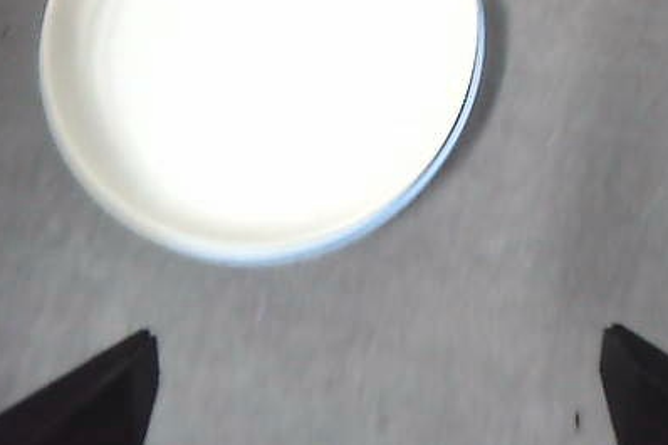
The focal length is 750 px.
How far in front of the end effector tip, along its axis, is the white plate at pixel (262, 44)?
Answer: approx. 10.7 in
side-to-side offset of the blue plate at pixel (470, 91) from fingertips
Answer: right: 1.6 in
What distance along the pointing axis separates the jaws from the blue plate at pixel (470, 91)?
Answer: approx. 8.7 in
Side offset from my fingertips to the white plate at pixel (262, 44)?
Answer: left: 2.3 in
